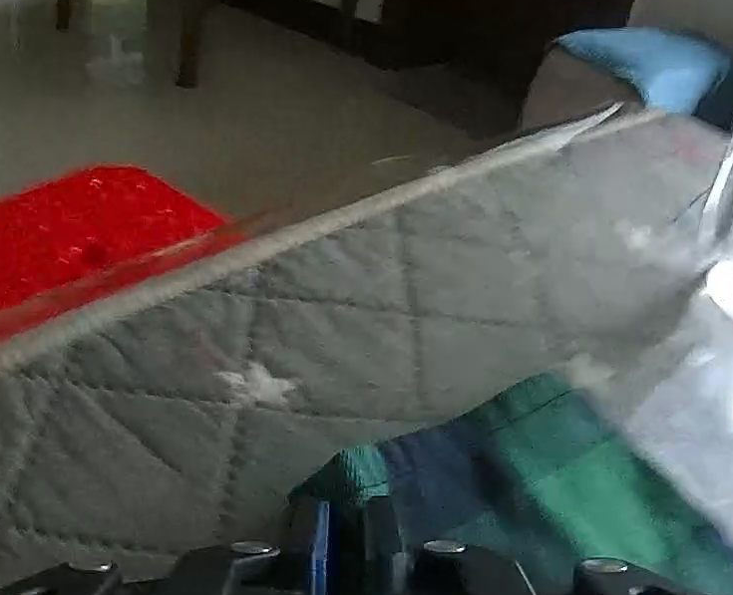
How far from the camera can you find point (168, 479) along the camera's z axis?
0.622 ft

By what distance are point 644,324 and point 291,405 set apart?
0.538 ft

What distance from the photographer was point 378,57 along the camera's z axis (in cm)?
255.2

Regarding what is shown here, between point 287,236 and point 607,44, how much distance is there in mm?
1216

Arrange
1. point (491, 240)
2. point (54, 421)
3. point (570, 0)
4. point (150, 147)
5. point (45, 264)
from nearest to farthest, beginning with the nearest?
point (54, 421) → point (491, 240) → point (45, 264) → point (150, 147) → point (570, 0)

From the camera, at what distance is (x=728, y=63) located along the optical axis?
158.9 cm

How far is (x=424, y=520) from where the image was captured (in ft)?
0.631

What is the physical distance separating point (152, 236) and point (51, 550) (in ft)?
1.917

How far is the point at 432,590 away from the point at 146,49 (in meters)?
2.610

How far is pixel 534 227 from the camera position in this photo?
0.349 m

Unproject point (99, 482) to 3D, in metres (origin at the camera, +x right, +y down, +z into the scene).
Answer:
(-0.071, 0.049, 0.183)

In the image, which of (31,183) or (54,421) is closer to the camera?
(54,421)

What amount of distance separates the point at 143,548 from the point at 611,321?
0.687 feet

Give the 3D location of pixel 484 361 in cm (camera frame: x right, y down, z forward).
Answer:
(4.1, 2.2, 25.9)

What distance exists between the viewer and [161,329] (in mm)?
238

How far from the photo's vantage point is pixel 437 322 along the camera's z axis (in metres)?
0.271

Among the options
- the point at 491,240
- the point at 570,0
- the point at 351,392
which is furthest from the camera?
the point at 570,0

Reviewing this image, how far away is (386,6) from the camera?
2465mm

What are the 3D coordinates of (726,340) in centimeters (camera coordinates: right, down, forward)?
(16.2, 1.8, 30.7)

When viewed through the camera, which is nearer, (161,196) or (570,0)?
(161,196)

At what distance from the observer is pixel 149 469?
0.625 feet

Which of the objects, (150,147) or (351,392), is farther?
(150,147)
